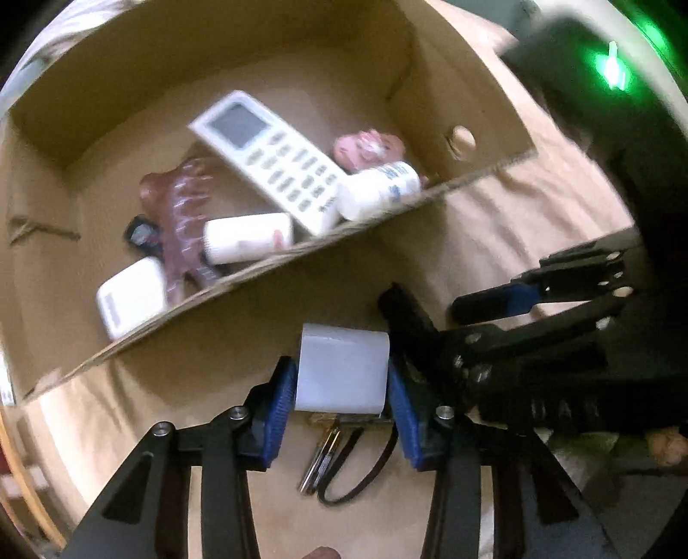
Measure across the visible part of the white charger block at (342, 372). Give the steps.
Physical span ≈ 3.7 cm
Edge pixels: (339, 413), (346, 328)
Apparent span = sqrt((346 - 339)^2 + (413 - 328)^2) = 85 px
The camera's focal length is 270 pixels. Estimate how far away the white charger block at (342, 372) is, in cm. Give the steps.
Depth = focal length * physical span / apparent span = 270 * 3.7 / 85 = 11.8 cm
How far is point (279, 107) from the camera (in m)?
0.150
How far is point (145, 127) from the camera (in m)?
0.127
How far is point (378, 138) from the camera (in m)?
0.151
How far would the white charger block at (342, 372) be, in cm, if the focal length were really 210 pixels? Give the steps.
Depth = focal length * physical span / apparent span = 210 * 3.7 / 85 = 9.1 cm
